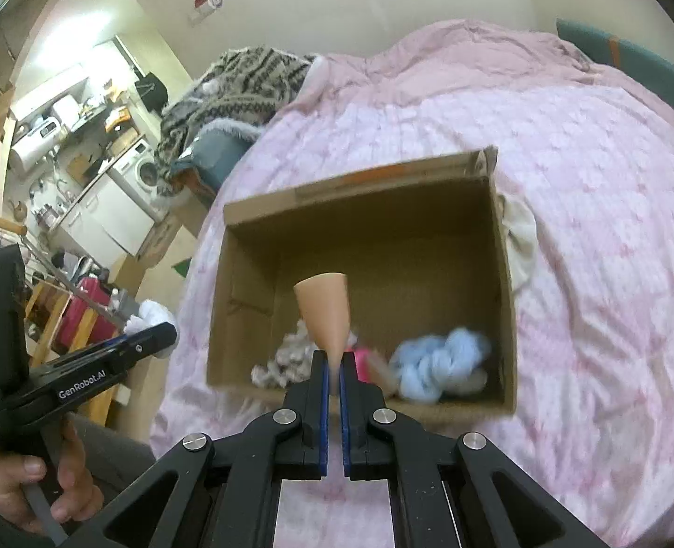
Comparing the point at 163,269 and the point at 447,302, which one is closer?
the point at 447,302

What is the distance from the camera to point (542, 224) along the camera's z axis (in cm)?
30.3

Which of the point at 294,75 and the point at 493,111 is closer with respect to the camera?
the point at 493,111

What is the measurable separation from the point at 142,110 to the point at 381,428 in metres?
3.510

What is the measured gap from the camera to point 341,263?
350 mm

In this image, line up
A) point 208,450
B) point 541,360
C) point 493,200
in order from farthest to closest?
point 541,360
point 493,200
point 208,450

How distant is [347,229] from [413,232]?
0.073 metres

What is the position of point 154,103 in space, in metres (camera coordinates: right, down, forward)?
(-1.972, -1.899, 2.274)

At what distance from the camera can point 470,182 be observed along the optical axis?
208mm

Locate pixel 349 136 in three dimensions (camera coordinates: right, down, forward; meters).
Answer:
(0.033, -0.349, 0.673)

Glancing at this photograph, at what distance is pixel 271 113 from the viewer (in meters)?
0.743

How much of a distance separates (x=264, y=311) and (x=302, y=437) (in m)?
0.299

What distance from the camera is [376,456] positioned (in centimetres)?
6.5

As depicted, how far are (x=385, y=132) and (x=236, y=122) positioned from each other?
0.383 m

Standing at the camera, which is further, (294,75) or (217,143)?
(294,75)

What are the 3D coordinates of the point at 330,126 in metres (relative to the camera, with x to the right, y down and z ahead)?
(-0.018, -0.412, 0.729)

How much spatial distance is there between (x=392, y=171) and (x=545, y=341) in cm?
30.2

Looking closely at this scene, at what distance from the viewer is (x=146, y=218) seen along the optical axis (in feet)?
7.829

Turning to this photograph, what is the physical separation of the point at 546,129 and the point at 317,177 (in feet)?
1.678

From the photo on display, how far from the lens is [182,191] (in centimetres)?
79.4

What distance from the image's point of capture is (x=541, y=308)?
10.19 inches

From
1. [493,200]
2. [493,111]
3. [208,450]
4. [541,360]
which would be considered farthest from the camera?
[493,111]

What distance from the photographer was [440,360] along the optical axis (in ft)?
0.682
